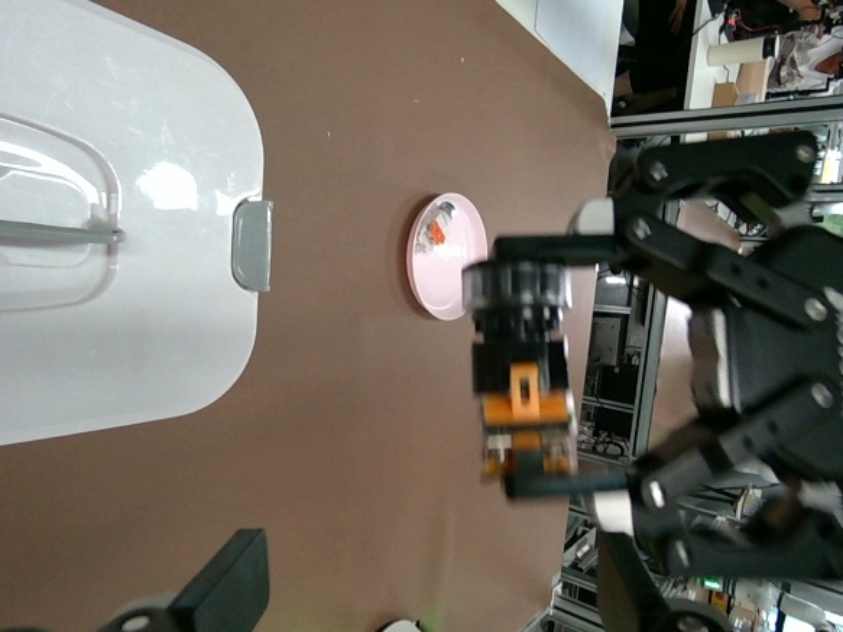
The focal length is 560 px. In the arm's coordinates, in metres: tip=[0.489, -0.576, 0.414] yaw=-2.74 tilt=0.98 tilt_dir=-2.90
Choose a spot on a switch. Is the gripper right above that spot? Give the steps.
Switch: at (521, 366)
Where the gripper would land: (55, 410)
Gap right in the image ≈ 0.045 m
Gap up in the image ≈ 0.049 m
Image right, in the arm's axes = (cos(yaw), sin(yaw)) = (cos(-2.74), sin(-2.74)) = (-0.920, -0.391)
Image up, in the arm's axes = (-sin(yaw), cos(yaw)) = (0.391, -0.920)
Move = gap right × image right + gap up × image up = 0.045 × (-0.920, -0.391) + 0.049 × (0.391, -0.920) = (-0.022, -0.063) m
Target = tip + move = (0.489, -0.576) + (-0.022, -0.063) = (0.467, -0.639) m
Distance to move = √((-0.022)² + (-0.063)²) = 0.067 m
Lined up (within 0.02 m)? 0.067 ≥ 0.02, so no
